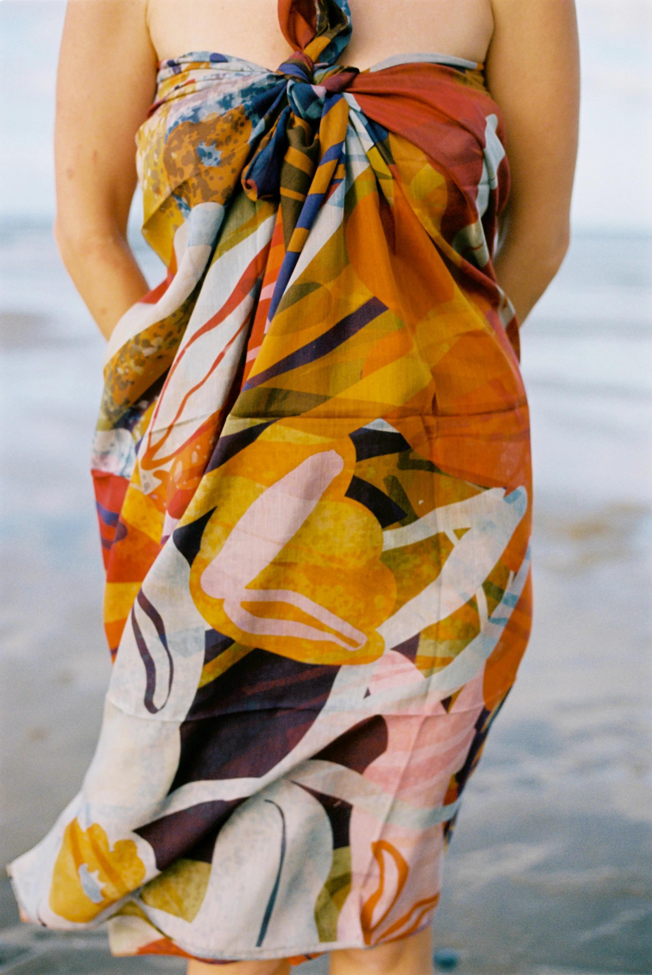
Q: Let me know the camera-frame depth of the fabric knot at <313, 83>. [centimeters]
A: About 123.9 centimeters.
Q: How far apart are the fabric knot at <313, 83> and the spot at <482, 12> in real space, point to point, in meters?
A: About 0.206 meters.
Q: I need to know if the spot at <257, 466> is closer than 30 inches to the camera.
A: No.
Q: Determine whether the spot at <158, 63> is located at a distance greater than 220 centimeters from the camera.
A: No.
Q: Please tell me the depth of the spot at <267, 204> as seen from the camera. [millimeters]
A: About 1238 millimeters.
